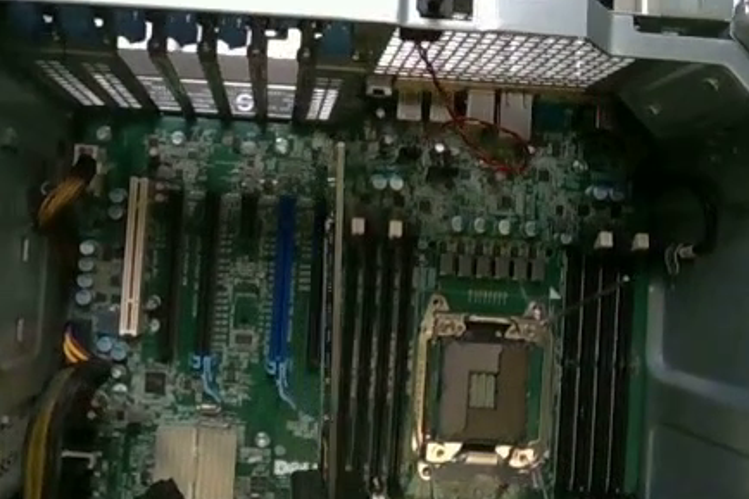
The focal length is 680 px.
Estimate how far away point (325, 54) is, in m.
0.273
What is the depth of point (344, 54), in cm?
27.4
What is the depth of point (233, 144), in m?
0.385
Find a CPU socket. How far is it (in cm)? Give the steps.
Pixel: (480, 401)
Endpoints: (483, 315), (483, 472)
Span in pixels = 472 - 315 = 157 px
Physical span ≈ 8.6 cm
Depth = focal length · physical span / span in pixels = 680 · 8.6 / 157 = 37.2 cm
